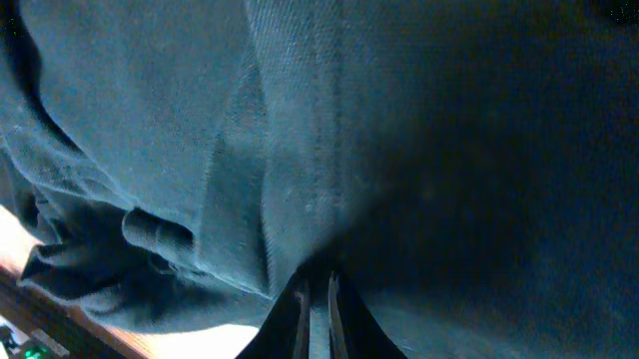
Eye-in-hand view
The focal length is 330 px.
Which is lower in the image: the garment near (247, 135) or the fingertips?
the fingertips
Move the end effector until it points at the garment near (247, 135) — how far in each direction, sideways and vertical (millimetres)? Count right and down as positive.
(-21, -42)
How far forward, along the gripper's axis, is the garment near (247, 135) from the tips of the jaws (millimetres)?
23
